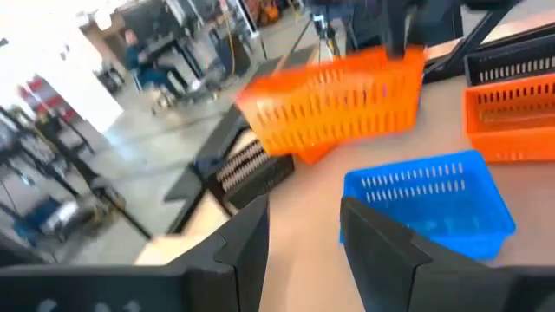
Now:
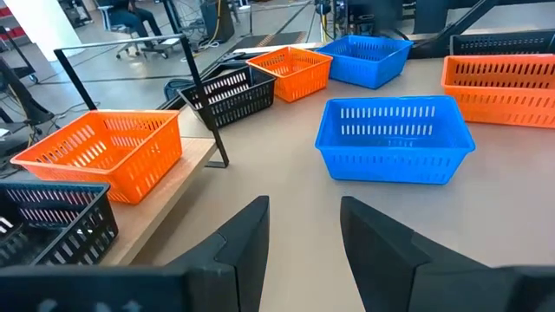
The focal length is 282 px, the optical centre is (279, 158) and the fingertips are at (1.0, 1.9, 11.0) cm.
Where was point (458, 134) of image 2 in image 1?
[494, 206]
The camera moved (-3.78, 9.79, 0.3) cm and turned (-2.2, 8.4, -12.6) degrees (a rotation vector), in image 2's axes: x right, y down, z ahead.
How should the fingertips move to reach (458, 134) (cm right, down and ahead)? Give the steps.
In image 1: (494, 206)
Lens distortion: small
Corrected for the turn = (494, 206) rotated by (2.2, -8.4, 12.6) degrees = (421, 228)
Disparity in y = 228 − 134 = 94 px
Pixels from centre = 228 − 158 = 70 px
Depth = (focal length × move down − pixels from centre × move ahead) ÷ disparity = (282 × 9.79 − 70 × 0.3) ÷ 94 = (2760.78 − 21) ÷ 94 = 2739.78 ÷ 94 = 29.1 cm
Right of the camera = (x − centre x) × depth ÷ focal length = (458 − 279) × 29.1 ÷ 282 = 18.5 cm
Down from the camera = (y − centre y) × depth ÷ focal length = (134 − 158) × 29.1 ÷ 282 = -2.5 cm
From the fingertips = (right, down, depth) − fingertips = (18.5, -2.5, 29.1) − (1.0, 1.9, 11.0) = (17.5, -4.4, 18.1) cm
Would closing now pinch that exact spot? no
